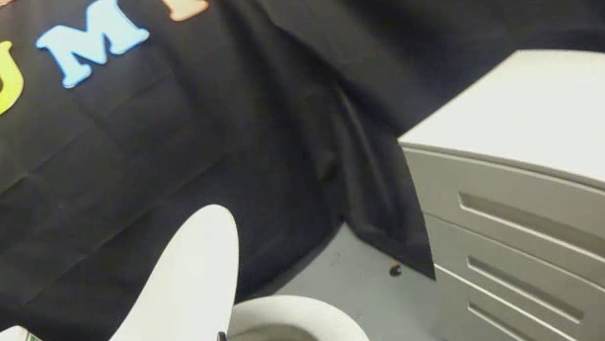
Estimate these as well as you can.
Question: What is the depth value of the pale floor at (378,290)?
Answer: Around 903 millimeters.

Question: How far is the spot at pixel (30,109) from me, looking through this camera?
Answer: Around 757 millimeters.

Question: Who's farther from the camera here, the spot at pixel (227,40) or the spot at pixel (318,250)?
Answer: The spot at pixel (318,250).

